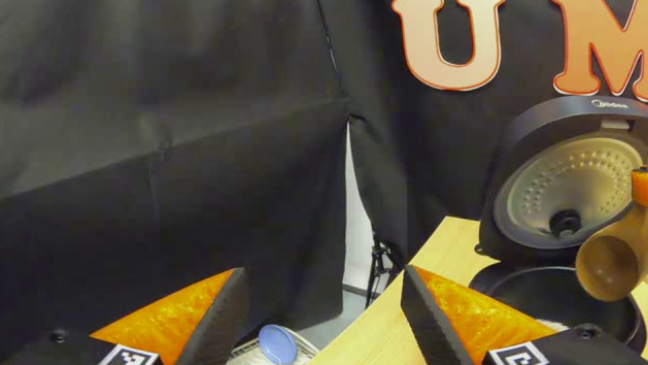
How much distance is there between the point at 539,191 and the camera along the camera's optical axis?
0.31m

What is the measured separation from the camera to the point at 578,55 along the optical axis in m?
0.56

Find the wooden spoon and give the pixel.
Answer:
[622,251]

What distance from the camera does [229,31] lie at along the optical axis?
691 millimetres

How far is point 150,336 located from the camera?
0.09 metres

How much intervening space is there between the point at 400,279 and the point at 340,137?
2.036 feet

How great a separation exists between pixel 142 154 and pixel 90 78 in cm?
18.7

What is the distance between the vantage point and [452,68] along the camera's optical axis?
82.2 cm

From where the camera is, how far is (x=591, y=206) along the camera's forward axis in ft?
0.97

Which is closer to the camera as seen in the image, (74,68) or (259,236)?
(74,68)

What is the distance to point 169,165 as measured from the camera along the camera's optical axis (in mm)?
586

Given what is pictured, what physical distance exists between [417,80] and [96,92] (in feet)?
2.81

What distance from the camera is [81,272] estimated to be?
0.46 metres

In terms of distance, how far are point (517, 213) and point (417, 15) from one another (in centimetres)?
76.0

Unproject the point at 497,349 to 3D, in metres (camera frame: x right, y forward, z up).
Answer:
(0.053, 0.080, -0.061)

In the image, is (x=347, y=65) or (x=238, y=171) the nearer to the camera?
(x=238, y=171)

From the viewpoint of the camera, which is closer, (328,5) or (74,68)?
(74,68)

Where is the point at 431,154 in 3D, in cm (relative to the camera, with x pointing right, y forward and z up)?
(34.1, 100.4, 9.6)

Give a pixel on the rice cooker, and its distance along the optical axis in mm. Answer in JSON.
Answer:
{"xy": [565, 219], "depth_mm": 316}
